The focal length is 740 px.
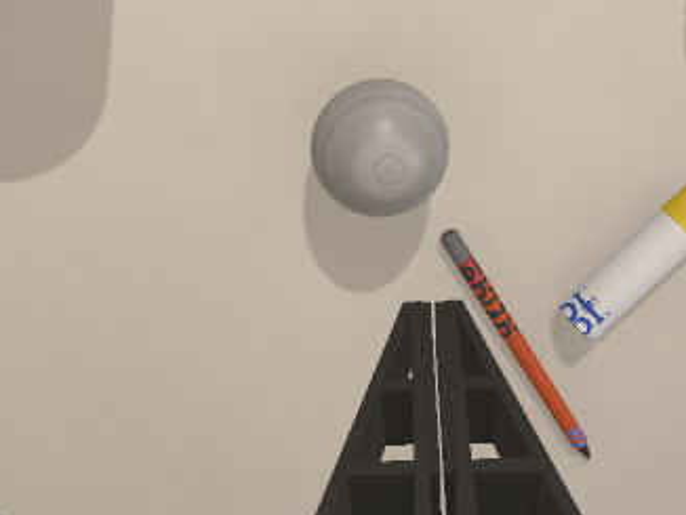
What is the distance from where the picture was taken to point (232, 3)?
0.23 m

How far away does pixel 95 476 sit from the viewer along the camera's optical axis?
0.30 meters

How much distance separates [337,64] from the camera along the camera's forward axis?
0.24 metres

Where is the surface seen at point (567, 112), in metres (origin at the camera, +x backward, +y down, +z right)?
(-0.251, -0.051, 0.078)

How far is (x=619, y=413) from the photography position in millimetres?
309

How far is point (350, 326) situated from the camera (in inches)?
11.06

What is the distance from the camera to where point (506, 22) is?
0.24 metres

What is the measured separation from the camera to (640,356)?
298mm

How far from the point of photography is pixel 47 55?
0.23 meters

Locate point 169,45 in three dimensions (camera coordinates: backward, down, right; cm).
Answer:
(-23.2, -6.7, -5.5)
